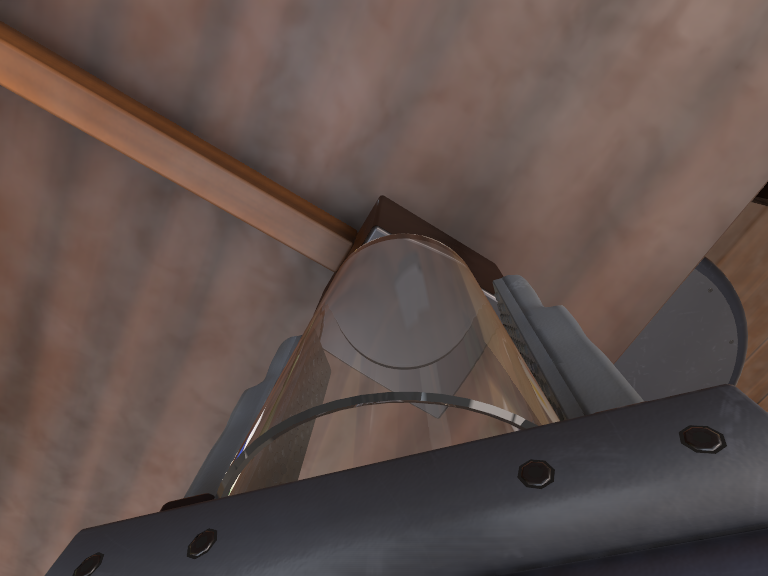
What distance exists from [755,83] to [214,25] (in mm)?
269

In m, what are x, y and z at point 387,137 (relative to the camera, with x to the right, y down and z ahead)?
(0.002, -0.080, 0.224)

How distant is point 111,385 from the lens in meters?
0.29

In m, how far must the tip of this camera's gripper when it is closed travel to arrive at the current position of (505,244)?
0.12

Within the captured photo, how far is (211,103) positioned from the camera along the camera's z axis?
220 millimetres

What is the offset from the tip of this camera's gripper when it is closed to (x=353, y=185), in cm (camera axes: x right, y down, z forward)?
(-2.4, -7.3, 7.9)

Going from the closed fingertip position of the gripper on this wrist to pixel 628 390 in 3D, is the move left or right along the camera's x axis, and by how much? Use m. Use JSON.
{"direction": "right", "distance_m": 0.040}

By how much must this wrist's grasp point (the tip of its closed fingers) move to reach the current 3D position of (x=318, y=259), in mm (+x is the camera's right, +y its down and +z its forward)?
(-42, -31, 66)

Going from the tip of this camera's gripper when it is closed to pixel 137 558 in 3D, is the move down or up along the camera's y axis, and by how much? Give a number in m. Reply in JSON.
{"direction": "down", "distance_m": 0.026}

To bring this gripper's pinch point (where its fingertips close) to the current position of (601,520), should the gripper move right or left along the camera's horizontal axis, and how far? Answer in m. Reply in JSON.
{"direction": "right", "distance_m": 0.017}

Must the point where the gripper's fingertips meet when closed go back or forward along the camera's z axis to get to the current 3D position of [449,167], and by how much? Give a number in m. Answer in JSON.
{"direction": "forward", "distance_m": 0.073}

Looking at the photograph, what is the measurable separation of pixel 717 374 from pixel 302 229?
982mm

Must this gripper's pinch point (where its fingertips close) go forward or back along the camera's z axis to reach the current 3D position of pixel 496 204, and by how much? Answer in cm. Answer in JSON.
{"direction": "forward", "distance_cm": 8.0}

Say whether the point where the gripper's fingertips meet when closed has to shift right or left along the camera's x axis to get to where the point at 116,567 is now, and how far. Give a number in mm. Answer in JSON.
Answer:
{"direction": "left", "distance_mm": 49}

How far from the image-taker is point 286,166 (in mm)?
231

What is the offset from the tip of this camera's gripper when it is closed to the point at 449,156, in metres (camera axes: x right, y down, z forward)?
(0.028, -0.087, 0.071)

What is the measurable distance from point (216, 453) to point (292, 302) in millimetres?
162

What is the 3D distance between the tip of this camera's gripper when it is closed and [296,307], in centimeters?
12.5

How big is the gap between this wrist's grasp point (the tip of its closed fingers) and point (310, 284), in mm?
116

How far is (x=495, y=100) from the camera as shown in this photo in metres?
0.21
